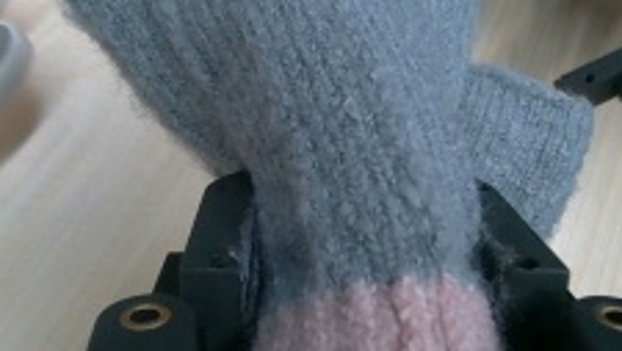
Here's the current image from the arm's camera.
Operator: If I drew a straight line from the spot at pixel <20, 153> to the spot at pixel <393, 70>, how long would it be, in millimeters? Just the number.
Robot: 156
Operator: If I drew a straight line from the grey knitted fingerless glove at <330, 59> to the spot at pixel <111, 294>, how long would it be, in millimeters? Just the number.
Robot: 134
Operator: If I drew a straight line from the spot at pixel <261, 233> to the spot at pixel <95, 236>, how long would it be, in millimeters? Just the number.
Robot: 128
